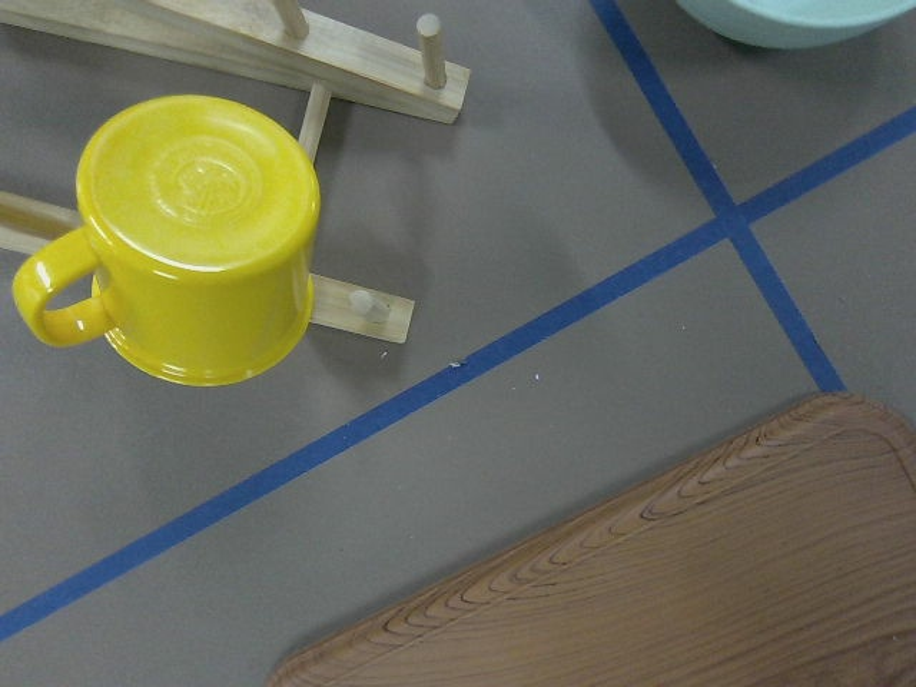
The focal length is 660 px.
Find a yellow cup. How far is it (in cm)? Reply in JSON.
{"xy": [198, 189], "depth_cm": 18.7}
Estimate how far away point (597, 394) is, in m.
0.286
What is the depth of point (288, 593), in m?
0.283
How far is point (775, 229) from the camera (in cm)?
28.9
